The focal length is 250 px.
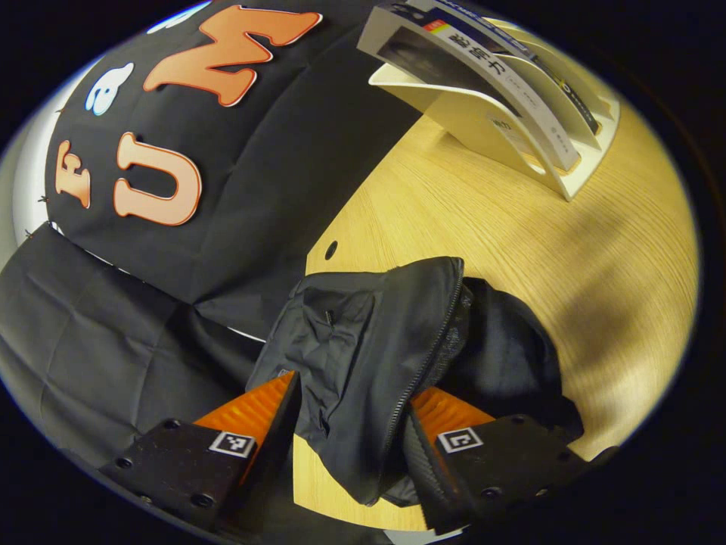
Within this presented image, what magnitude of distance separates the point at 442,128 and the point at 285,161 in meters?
0.374

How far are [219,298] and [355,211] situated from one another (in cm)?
69.5

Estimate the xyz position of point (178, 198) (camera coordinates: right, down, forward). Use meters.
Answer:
(-0.511, -0.245, 0.508)

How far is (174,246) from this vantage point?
63.3 cm

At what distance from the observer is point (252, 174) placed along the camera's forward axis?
518 millimetres

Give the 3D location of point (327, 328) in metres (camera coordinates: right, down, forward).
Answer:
(-0.049, 0.089, 0.331)

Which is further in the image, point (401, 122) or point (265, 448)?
point (401, 122)

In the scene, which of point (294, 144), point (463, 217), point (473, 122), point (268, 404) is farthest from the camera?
point (294, 144)

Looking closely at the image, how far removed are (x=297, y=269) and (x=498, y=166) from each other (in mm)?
719

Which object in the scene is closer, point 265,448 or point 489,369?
point 265,448

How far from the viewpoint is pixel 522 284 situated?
0.634 feet

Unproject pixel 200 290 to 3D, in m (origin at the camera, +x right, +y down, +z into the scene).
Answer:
(-0.640, 0.078, 0.804)

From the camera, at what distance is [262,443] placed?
6.0 cm

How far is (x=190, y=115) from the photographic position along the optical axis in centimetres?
33.5

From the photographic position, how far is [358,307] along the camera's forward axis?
31.7 cm

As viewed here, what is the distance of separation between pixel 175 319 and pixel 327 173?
2.708ft

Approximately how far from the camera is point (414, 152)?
0.447 metres

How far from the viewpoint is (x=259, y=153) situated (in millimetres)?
477

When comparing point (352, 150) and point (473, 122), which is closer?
point (473, 122)

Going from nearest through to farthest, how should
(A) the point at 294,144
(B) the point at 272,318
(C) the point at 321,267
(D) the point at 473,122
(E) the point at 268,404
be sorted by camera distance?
(E) the point at 268,404 → (D) the point at 473,122 → (A) the point at 294,144 → (C) the point at 321,267 → (B) the point at 272,318

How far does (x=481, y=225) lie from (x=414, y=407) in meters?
0.240

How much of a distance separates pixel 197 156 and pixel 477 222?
2.049ft

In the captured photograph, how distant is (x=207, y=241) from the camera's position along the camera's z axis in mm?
654
